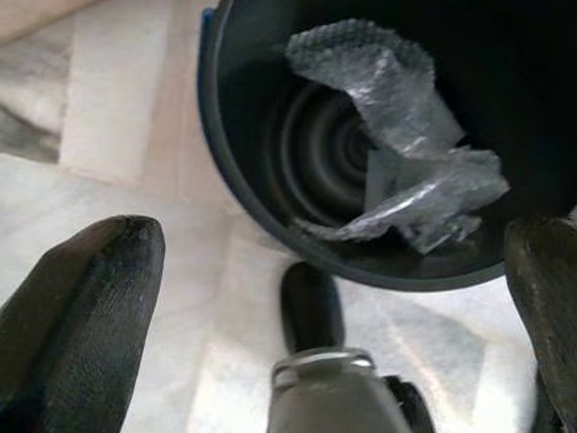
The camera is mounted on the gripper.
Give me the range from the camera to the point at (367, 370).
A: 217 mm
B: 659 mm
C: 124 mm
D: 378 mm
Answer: D
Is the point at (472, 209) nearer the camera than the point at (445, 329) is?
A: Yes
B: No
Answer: A
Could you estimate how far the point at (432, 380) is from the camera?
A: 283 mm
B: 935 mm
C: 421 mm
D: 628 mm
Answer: D
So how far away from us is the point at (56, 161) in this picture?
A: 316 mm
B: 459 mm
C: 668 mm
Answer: C
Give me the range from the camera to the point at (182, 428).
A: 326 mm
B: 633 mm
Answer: B
